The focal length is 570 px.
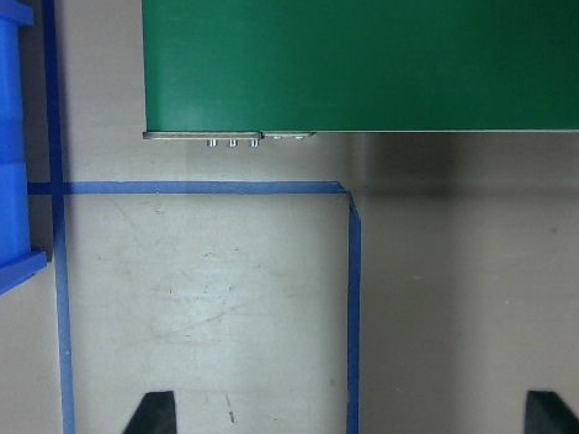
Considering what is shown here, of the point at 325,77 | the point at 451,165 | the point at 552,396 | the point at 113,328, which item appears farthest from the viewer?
the point at 113,328

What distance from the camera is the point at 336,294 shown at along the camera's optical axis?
47.1 cm

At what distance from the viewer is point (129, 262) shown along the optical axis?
18.67 inches

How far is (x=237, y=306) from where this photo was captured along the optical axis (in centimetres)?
47.6

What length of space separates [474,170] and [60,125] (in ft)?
1.09

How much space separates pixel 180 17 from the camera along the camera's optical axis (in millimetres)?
375

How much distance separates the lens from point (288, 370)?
48.3 centimetres

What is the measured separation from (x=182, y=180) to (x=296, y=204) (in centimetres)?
9.3

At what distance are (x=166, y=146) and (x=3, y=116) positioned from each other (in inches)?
4.67

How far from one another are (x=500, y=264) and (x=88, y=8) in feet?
1.26

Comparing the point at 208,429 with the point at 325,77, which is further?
the point at 208,429

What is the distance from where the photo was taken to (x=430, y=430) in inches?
19.11

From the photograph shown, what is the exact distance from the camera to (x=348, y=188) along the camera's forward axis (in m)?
0.46

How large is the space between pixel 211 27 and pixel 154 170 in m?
0.14

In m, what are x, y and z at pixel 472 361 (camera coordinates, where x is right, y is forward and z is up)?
(0.152, 0.474, -0.120)

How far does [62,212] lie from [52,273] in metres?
0.05

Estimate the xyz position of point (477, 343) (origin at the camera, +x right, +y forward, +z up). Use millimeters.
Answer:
(156, 471, -105)

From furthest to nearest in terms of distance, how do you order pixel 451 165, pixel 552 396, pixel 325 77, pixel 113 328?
pixel 113 328 → pixel 451 165 → pixel 325 77 → pixel 552 396

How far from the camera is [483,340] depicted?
471 millimetres

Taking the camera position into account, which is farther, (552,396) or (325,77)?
(325,77)

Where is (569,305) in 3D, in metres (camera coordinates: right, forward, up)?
(0.230, 0.463, -0.072)

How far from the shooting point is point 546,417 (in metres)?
0.13
